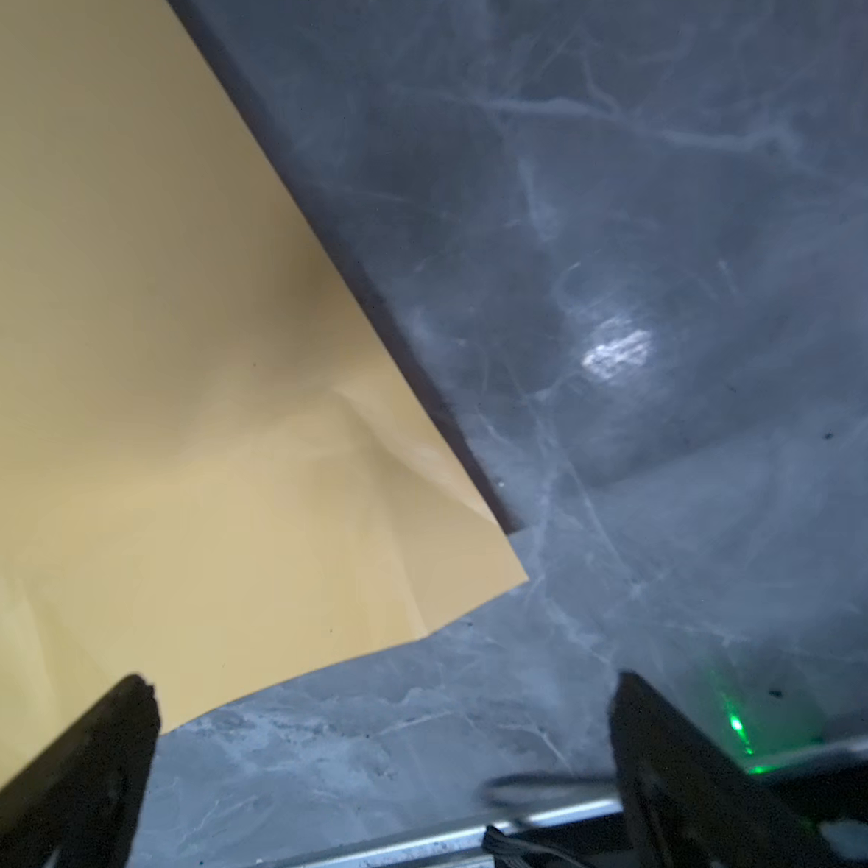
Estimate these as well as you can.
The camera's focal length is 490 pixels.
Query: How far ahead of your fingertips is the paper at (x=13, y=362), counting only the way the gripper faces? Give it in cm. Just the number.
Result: 6.1
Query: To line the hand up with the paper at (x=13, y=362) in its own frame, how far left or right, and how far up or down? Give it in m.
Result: left by 0.095, then up by 0.042
